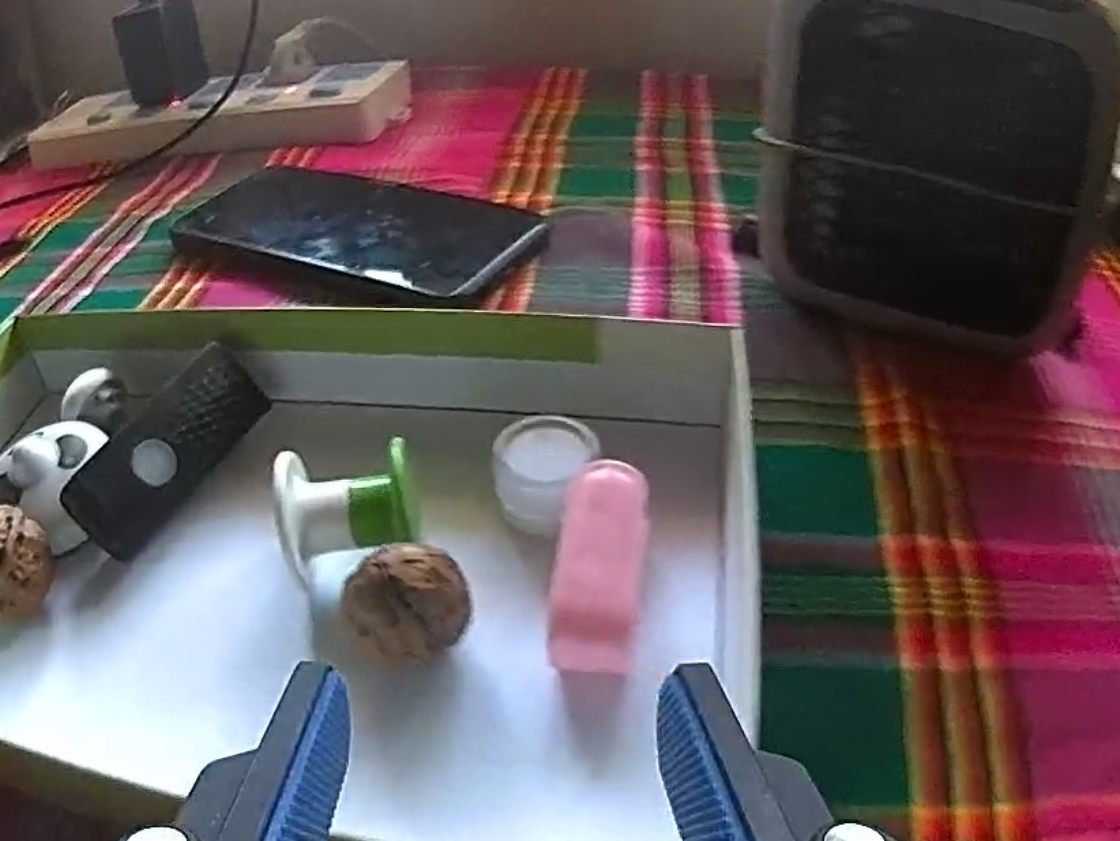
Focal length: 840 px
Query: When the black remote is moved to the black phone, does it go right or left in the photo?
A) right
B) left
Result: A
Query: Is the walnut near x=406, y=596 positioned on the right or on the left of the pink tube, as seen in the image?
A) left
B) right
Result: A
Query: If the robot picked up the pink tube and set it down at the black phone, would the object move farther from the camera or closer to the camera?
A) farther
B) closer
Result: A
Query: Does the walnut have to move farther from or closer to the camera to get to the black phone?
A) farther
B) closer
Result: A
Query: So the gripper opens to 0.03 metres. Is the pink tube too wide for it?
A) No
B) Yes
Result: A
